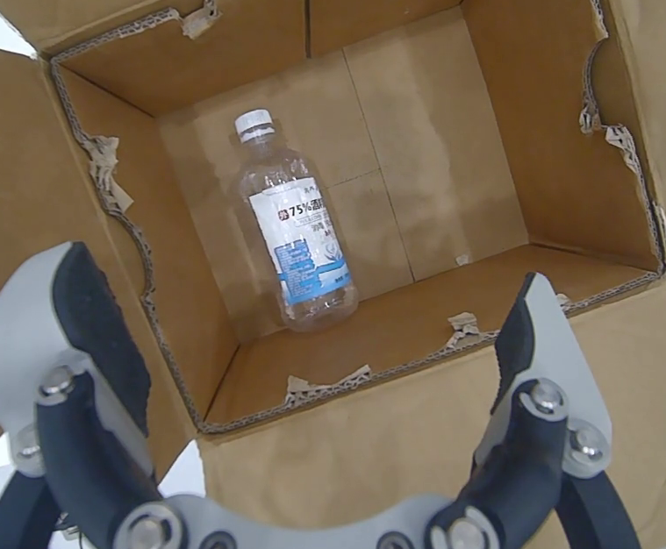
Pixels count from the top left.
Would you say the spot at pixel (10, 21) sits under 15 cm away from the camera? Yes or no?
No

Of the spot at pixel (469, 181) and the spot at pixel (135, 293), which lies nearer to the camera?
The spot at pixel (135, 293)

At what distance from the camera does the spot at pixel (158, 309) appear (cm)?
24.6 cm

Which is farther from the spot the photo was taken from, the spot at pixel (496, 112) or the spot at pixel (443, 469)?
The spot at pixel (496, 112)

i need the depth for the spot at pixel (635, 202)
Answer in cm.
24.8 cm

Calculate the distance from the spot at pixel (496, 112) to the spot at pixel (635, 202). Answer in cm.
16.2 cm

